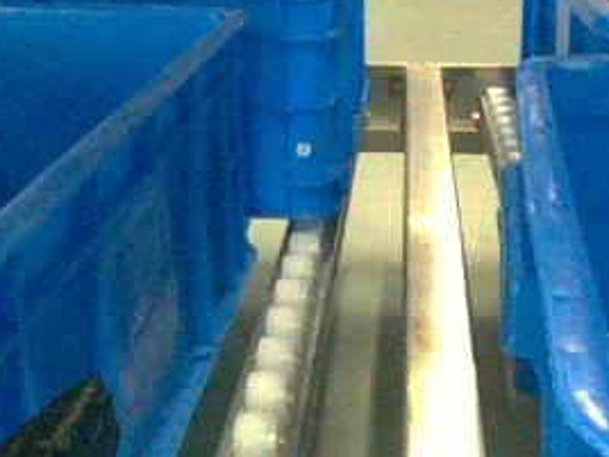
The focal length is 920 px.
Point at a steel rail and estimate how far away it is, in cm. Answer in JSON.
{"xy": [435, 396], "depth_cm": 46.1}
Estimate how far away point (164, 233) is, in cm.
40.9
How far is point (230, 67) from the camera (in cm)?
51.3
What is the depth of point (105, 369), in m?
0.327
